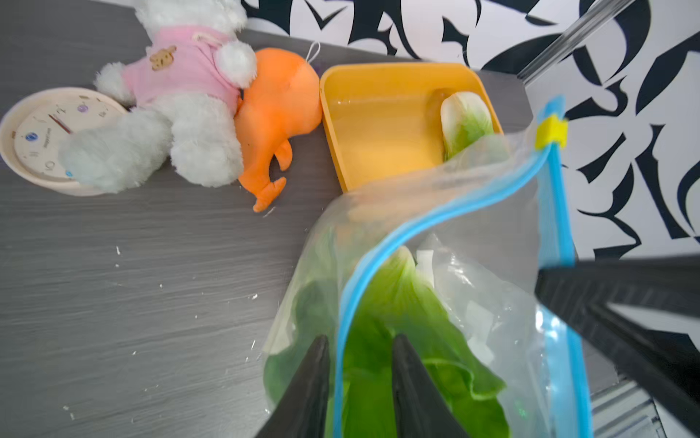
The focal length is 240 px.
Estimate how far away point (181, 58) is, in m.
0.293
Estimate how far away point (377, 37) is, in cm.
52.1
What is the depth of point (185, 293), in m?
0.319
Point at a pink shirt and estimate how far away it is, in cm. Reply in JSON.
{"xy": [188, 72], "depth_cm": 29.3}
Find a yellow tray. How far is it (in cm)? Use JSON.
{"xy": [382, 101], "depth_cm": 48.9}
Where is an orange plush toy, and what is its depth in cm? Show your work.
Position in the image: (280, 110)
Opposite edges: (252, 192), (299, 55)
Span in pixels = sqrt((299 - 252)^2 + (192 - 55)^2) = 145 px
Physical span: about 19.5 cm
Depth = focal length * physical span / span in pixels = 240 * 19.5 / 145 = 32.3 cm
